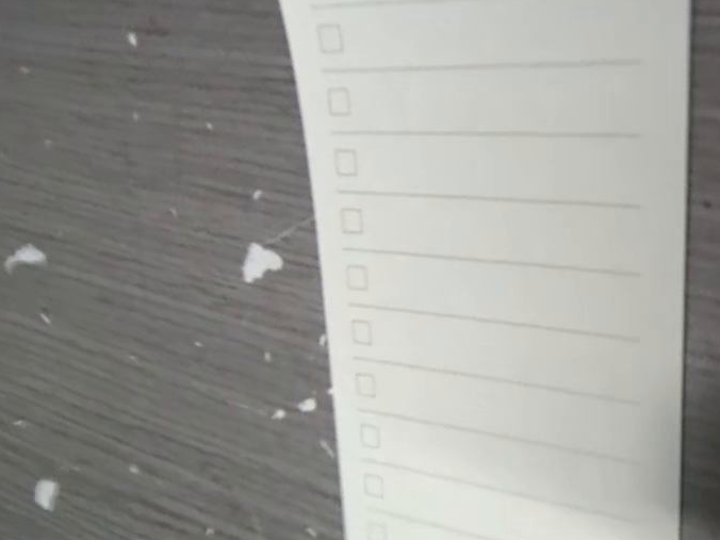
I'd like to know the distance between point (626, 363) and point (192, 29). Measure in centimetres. 10 cm
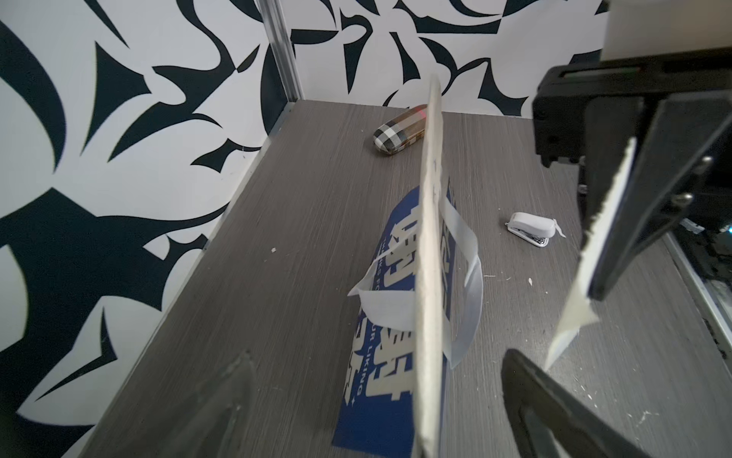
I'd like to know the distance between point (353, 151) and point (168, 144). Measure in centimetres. 30 cm
